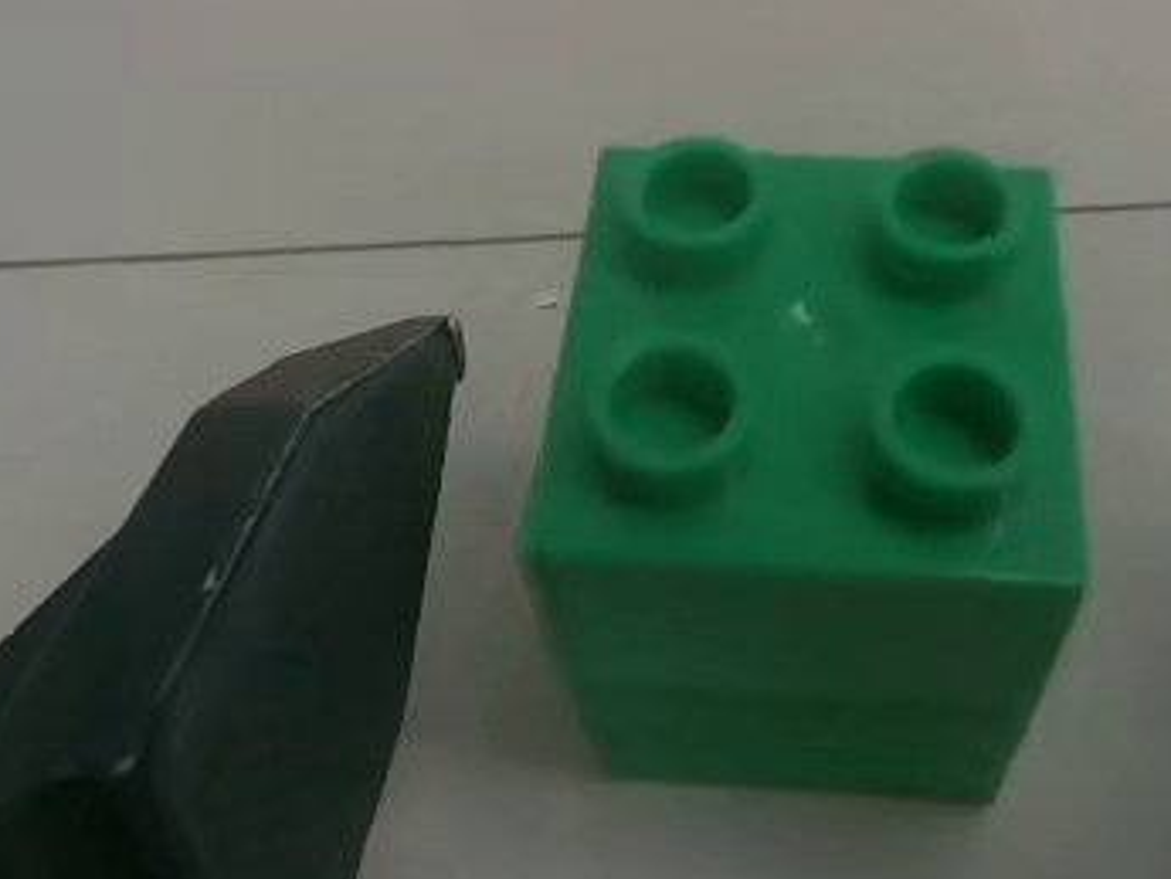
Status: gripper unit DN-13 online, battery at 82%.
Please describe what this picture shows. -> A green toy building block with round studs sits on a pale grey-white surface, with a dark gripper finger to its left.
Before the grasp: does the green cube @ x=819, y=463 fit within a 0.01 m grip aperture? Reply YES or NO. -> NO
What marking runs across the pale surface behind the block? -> A thin dark line
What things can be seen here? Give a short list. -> A green toy block, a dark gripper finger, a pale surface
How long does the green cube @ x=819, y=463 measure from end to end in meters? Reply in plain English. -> Somewhere around 0.046 m.
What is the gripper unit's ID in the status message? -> DN-13
